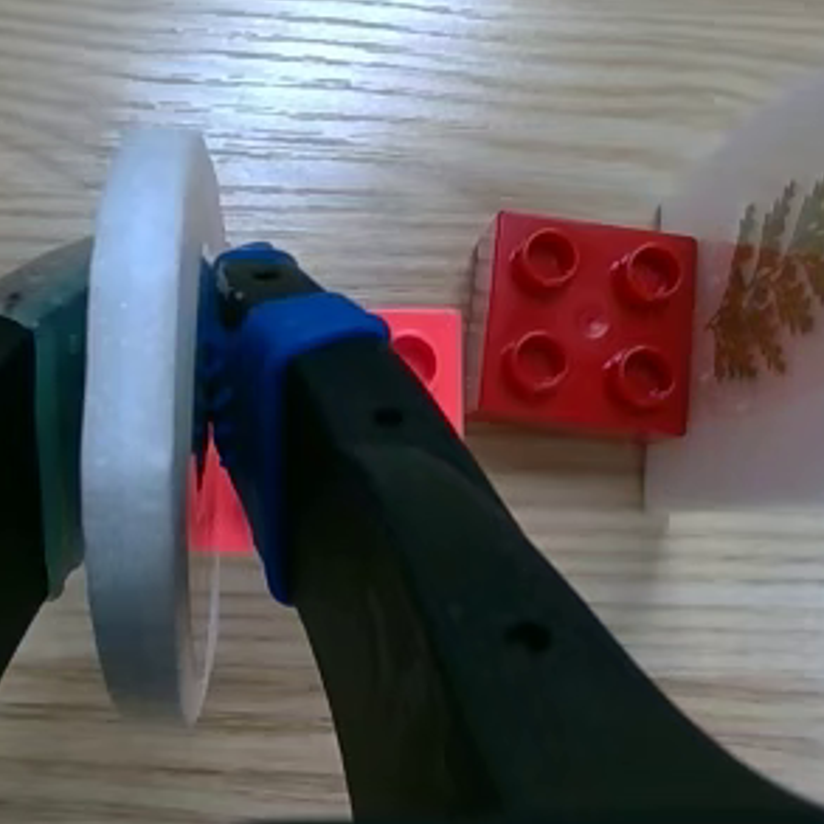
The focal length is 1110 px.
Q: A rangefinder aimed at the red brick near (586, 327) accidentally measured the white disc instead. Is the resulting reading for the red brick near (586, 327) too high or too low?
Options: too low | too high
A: too low
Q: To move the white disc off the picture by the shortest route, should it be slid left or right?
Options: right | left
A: left
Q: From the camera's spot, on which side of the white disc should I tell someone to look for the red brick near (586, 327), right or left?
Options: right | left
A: right
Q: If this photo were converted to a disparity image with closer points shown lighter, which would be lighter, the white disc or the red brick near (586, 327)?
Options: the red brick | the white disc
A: the white disc
